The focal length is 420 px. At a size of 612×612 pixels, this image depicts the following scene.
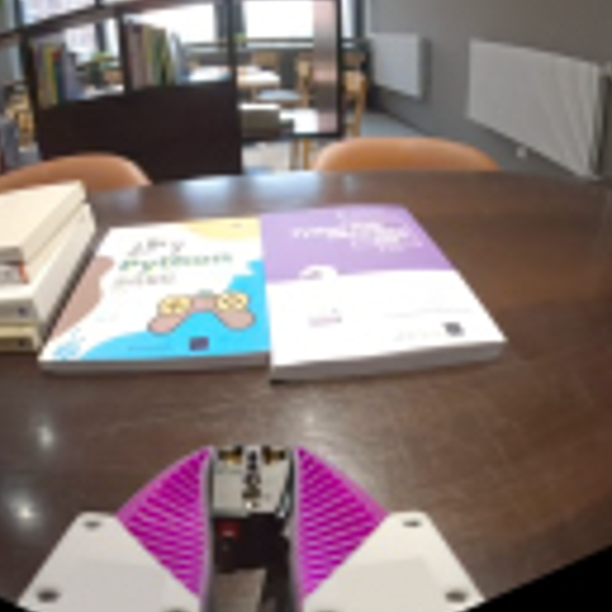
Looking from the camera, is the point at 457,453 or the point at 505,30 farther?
the point at 505,30

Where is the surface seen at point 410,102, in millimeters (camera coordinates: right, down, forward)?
(1298, -2356, 4363)

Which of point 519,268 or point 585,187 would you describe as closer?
point 519,268

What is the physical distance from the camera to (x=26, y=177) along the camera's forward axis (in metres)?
0.661

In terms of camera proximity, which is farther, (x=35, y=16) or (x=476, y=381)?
(x=35, y=16)

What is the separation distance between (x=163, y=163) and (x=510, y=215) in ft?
4.018

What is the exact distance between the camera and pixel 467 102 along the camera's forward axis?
3279 millimetres

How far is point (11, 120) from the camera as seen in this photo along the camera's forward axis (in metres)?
1.303

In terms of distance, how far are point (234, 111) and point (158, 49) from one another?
376 millimetres

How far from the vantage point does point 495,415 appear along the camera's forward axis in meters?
0.279

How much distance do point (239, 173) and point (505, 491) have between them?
1.430 metres

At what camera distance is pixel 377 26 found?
4.581 m

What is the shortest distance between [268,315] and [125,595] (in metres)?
0.292

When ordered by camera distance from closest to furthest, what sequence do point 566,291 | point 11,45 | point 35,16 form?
point 566,291, point 11,45, point 35,16

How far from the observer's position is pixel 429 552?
83 millimetres

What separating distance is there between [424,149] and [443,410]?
25.21 inches

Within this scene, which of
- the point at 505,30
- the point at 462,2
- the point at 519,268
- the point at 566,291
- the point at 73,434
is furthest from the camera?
the point at 462,2

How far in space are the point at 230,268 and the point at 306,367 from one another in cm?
15.5

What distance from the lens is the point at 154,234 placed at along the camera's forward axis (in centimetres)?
47.2

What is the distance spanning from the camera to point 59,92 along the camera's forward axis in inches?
48.50

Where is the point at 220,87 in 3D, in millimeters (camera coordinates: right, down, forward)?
(-273, -747, 1262)

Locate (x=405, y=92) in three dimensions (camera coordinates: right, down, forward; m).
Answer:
(1.229, -2.431, 4.267)

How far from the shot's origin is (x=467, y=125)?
3389 millimetres
